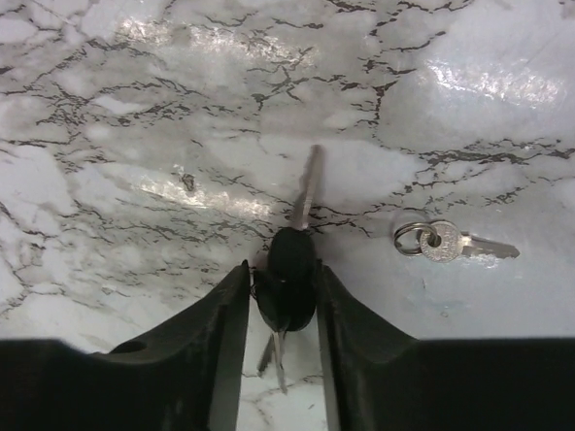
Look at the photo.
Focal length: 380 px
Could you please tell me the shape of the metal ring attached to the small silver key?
The metal ring is round, like a small hoop.
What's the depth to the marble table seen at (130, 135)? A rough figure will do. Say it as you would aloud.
six inches
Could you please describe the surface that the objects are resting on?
They are on a pale, marble-patterned surface with dark grey veins.
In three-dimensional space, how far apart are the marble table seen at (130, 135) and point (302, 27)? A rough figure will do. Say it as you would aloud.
three inches
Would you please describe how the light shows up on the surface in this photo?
Bright, streaky reflections
